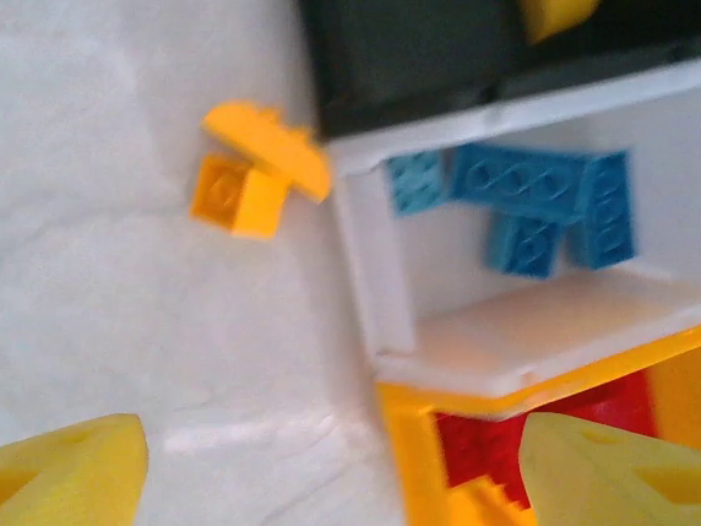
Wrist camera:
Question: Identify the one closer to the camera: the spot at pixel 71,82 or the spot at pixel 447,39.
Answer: Between the spot at pixel 71,82 and the spot at pixel 447,39, the one that comes first in depth is the spot at pixel 71,82.

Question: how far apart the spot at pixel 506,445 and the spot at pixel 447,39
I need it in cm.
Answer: The direct distance between the spot at pixel 506,445 and the spot at pixel 447,39 works out to 22.3 centimeters.

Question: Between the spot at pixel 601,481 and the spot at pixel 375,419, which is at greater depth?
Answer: Of the pair the spot at pixel 601,481 and the spot at pixel 375,419, the one farther out is the spot at pixel 375,419.

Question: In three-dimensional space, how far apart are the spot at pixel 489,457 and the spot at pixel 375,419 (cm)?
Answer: Straight-line distance, the spot at pixel 489,457 to the spot at pixel 375,419: 6.8 centimeters.

